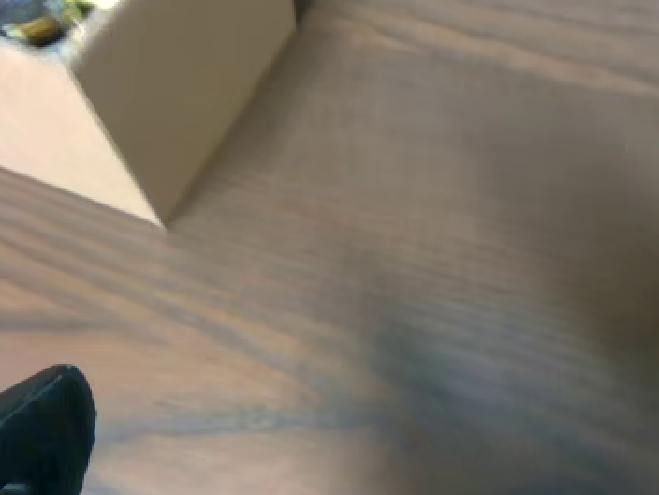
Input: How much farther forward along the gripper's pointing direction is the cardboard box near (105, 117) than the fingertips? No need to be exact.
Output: 12cm
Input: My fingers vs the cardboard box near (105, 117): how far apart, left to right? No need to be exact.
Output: Left 9cm
